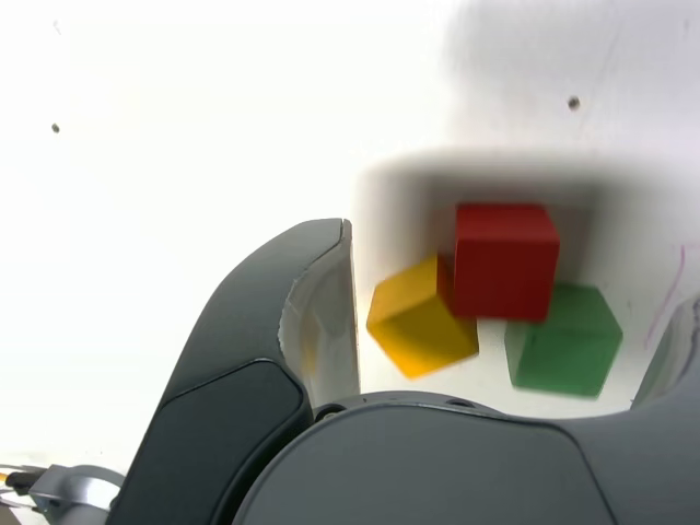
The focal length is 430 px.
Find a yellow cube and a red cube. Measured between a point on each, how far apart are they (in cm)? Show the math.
Yellow cube: at (411, 323), depth ≈ 20.5 cm
Red cube: at (506, 251), depth ≈ 17.6 cm
Offset in the image plane ≈ 4.9 cm
Depth offset = 20.5 − 17.6 = 2.9 cm
Straight-line distance = √(offset in the image plane² + depth offset²) = √(4.9² + 2.9²) = 5.7 cm
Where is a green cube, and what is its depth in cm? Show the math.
Position in the image: (562, 354)
Opposite edges: (506, 330), (618, 345)
Apparent size = √((618 − 506)² + (345 − 330)²) = 113 px
True size ≈ 5.1 cm
Depth = focal length × true size ÷ apparent size = 430 × 5.1 ÷ 113 = 19.4 cm
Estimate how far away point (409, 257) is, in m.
0.229
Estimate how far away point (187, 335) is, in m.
0.294
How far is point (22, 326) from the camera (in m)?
0.327
